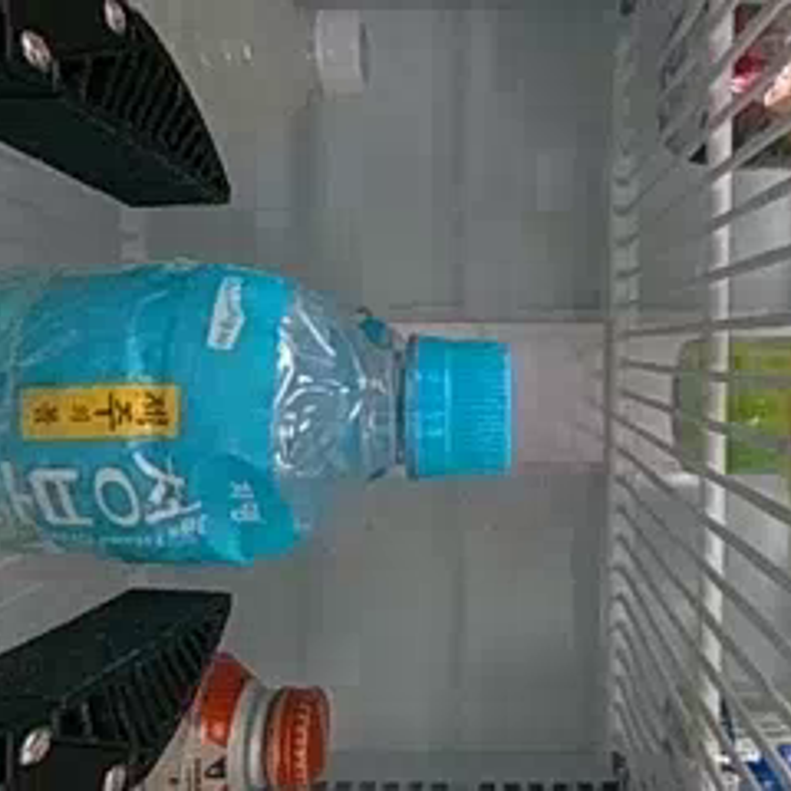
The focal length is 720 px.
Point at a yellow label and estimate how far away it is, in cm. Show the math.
Location: (100, 410)
Edges: (24, 411), (179, 411)
Size in pixels = 179 - 24 = 155 px
True size ≈ 2.9 cm
Depth = focal length · true size / size in pixels = 720 · 2.9 / 155 = 13.5 cm
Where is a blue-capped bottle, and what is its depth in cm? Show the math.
Location: (215, 397)
Edges: (201, 265), (201, 561)
Size in pixels = 561 - 265 = 296 px
True size ≈ 6.0 cm
Depth = focal length · true size / size in pixels = 720 · 6.0 / 296 = 14.6 cm
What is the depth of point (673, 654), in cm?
30.0
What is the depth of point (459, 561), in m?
0.439
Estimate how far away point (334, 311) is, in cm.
15.8
